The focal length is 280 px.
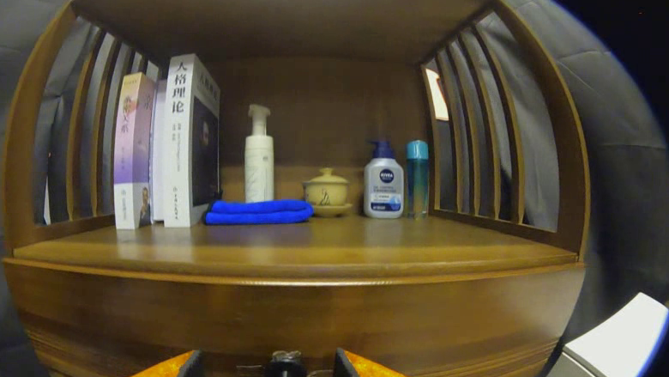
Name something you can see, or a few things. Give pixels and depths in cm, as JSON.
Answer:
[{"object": "drawer", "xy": [285, 329], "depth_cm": 14.7}]

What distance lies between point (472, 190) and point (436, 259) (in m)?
0.259

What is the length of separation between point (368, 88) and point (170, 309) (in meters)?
0.535

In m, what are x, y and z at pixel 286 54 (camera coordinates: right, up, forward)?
(-0.076, 0.318, 0.509)

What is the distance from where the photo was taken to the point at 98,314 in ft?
0.417

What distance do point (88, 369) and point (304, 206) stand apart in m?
0.321

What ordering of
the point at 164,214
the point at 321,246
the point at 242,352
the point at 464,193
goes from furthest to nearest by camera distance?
the point at 464,193 → the point at 164,214 → the point at 321,246 → the point at 242,352

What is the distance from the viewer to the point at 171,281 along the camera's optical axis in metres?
0.139

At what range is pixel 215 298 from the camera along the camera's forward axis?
5.61 inches

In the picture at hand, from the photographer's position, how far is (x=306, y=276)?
15.8 centimetres

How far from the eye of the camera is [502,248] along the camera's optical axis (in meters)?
0.225

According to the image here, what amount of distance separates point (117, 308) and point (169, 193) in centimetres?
19.0

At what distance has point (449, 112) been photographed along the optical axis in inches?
18.01

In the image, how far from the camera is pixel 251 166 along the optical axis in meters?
0.392

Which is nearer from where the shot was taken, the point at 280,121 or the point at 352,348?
the point at 352,348

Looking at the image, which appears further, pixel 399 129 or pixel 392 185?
pixel 399 129

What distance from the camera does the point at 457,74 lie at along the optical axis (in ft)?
1.335

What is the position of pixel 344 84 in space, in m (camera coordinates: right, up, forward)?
(0.029, 0.238, 0.527)
